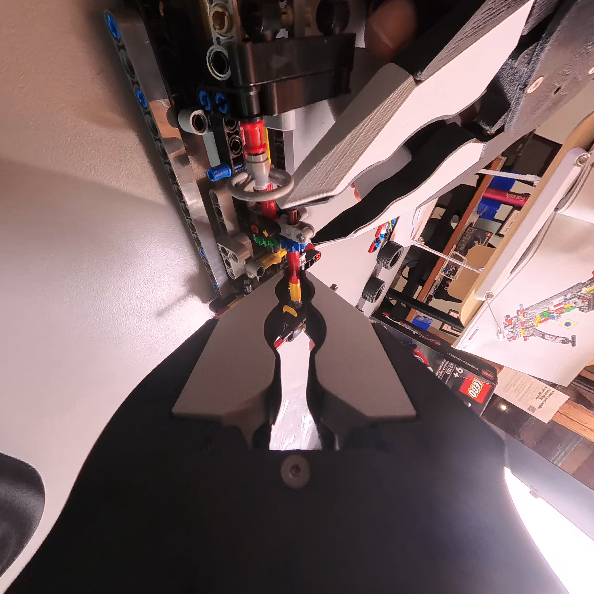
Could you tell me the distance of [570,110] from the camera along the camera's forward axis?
2.312 metres

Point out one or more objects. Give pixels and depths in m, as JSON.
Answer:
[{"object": "lego box", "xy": [466, 382], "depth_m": 0.475}, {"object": "instruction sheet", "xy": [546, 305], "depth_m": 0.373}]

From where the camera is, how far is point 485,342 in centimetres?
42.5

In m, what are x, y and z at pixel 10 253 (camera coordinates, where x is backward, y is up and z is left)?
(-0.085, 0.015, 0.098)

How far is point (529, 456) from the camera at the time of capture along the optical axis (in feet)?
1.413

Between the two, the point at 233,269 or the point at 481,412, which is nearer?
the point at 233,269

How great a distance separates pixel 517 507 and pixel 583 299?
37.4 centimetres

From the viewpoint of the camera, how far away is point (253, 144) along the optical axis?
0.083 meters

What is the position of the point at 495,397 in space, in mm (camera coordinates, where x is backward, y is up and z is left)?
(-3217, -1300, -2566)

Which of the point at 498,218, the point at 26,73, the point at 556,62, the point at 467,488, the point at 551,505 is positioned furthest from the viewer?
the point at 498,218

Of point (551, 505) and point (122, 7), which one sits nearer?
point (122, 7)

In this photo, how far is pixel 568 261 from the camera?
1.116 feet

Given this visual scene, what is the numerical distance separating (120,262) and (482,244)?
5.860 feet

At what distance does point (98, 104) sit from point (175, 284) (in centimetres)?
8.1

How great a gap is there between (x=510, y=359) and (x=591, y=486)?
158.04 inches

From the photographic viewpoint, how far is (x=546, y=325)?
387mm

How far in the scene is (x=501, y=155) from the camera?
140.1 cm

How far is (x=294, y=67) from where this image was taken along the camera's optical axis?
78mm
